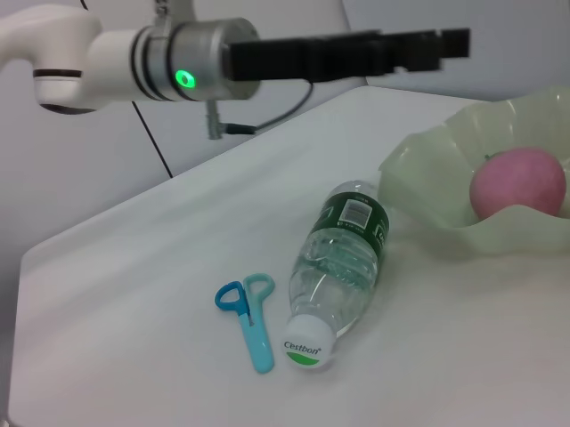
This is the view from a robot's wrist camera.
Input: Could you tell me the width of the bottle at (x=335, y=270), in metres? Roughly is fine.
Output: 0.06
